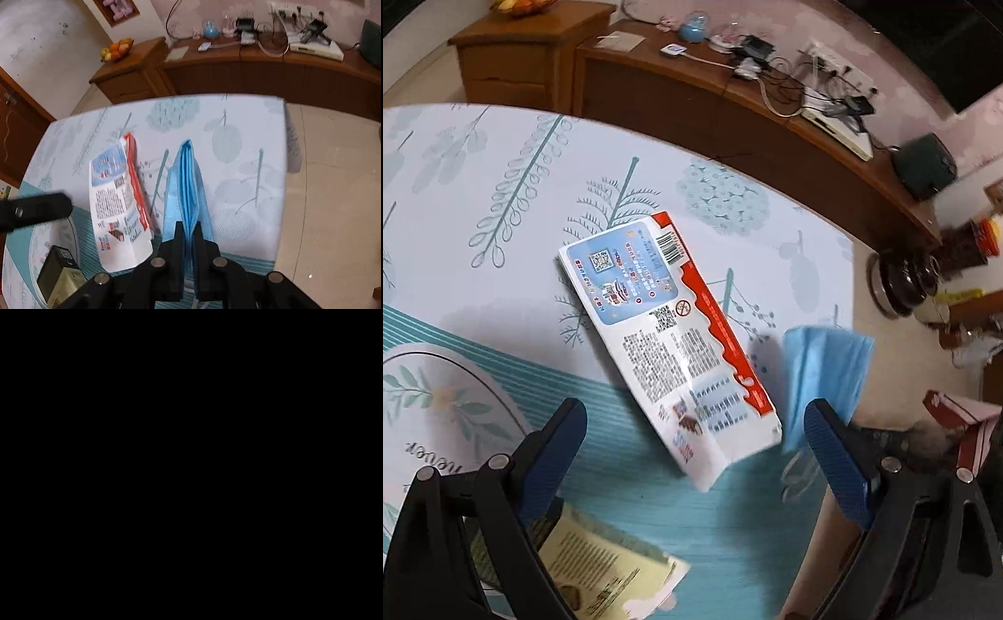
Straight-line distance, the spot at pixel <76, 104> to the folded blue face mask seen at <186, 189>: 2468 mm.
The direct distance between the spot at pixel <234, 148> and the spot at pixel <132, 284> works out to 171 mm.
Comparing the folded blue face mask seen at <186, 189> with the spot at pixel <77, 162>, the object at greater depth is the spot at pixel <77, 162>.
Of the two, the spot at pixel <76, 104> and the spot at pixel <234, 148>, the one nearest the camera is the spot at pixel <234, 148>.
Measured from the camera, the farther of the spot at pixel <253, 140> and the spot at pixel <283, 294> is the spot at pixel <253, 140>.
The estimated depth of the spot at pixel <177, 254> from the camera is 78 mm.
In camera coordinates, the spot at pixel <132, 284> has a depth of 54 mm.
